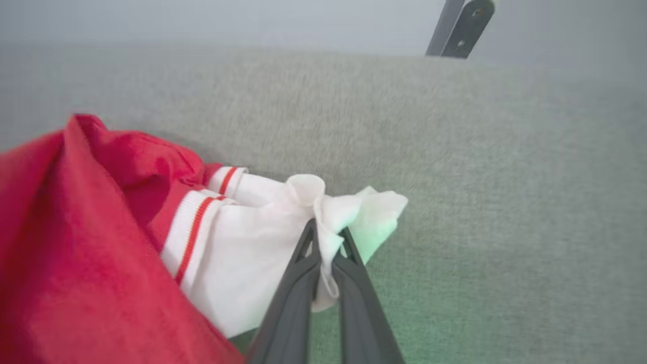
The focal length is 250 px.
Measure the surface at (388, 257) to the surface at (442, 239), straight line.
3.8 cm
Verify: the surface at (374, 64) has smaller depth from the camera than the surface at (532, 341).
No
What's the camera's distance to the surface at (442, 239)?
16.2 cm
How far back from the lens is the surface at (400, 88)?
21.1 cm
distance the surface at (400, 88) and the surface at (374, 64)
3.3 cm
